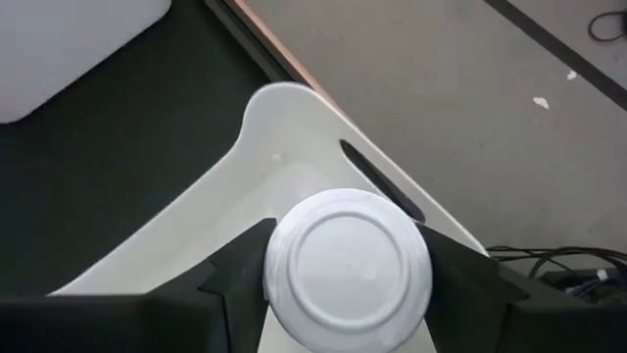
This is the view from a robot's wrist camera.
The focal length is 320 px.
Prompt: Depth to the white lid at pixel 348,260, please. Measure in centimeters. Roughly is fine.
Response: 9 centimeters

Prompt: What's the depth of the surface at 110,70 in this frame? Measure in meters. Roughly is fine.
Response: 0.27 meters

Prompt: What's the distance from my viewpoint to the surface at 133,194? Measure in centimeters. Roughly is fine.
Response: 23 centimeters

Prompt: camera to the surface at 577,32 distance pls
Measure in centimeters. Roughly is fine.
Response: 103 centimeters

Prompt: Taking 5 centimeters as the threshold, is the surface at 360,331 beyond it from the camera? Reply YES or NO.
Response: YES

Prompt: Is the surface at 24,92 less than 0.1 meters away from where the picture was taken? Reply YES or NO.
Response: NO

